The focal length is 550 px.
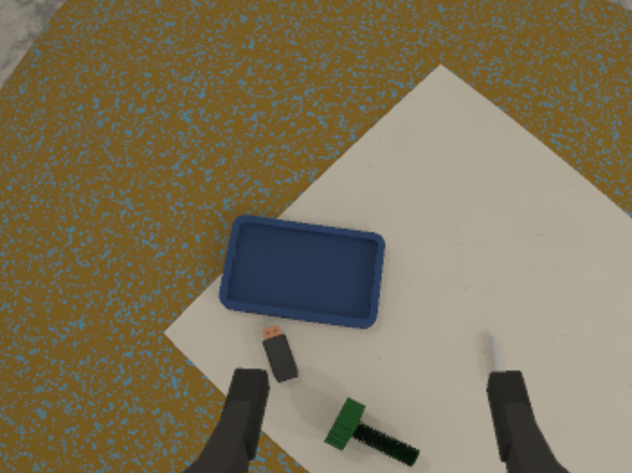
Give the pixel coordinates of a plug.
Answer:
(279, 355)

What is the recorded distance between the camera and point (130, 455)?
40.4cm

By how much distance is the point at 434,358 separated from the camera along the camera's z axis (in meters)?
0.425

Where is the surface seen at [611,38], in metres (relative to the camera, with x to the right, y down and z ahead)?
(0.332, -0.227, 0.537)

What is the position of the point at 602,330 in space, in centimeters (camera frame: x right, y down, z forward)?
(24.6, 8.4, 42.8)

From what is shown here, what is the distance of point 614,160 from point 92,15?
1.887 ft

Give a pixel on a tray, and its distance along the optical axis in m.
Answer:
(303, 272), 0.447 m

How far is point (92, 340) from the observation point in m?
0.434

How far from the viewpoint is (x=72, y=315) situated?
1.447ft

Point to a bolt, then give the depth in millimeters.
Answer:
(368,436), 383 millimeters

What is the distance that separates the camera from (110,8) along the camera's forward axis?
1.806ft

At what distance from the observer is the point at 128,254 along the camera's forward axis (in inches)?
18.04

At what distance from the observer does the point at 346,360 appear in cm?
42.6

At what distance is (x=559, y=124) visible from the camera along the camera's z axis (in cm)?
49.8
